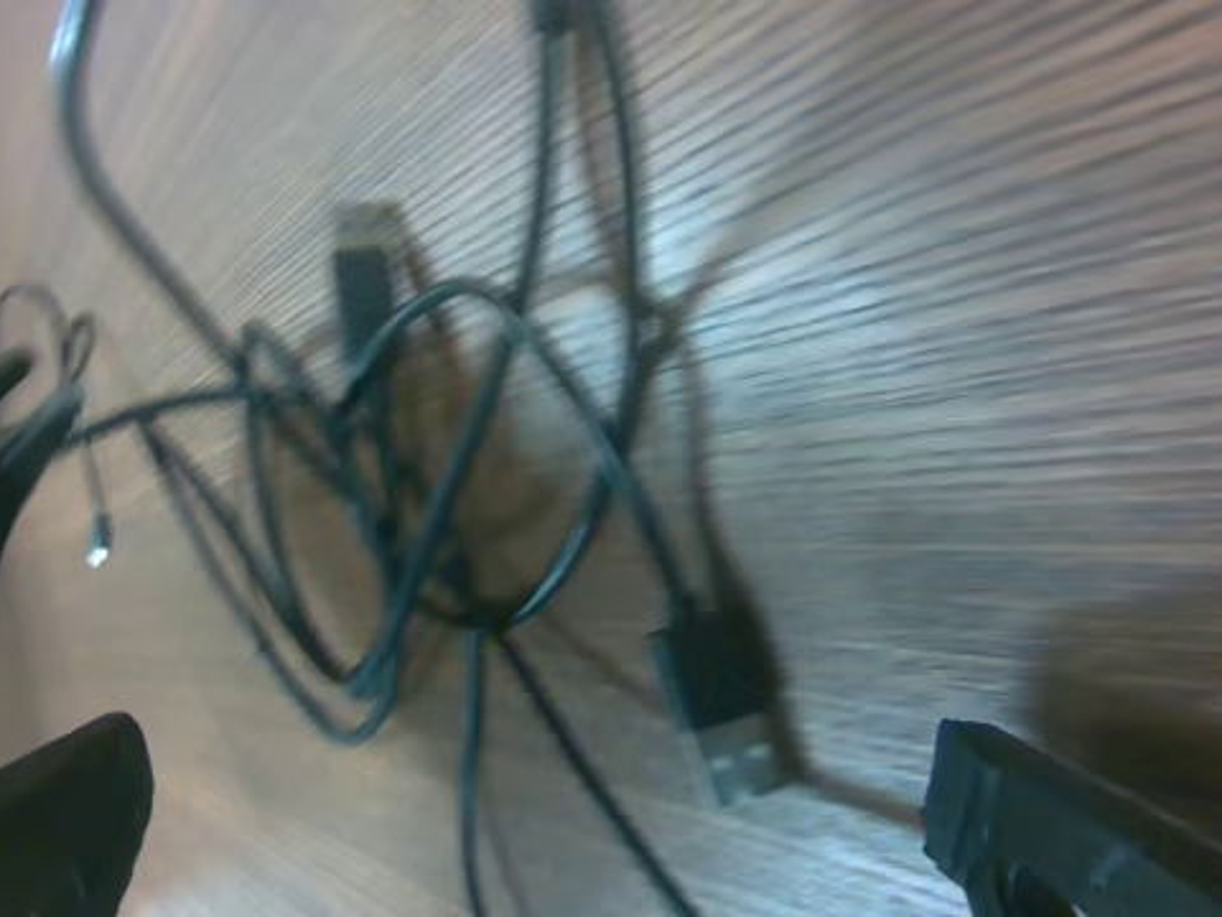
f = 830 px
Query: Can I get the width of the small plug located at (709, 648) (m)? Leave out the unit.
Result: 0.015
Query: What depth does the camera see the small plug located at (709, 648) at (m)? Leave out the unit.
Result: 0.129
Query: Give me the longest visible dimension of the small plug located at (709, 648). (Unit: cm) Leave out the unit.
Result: 3.0
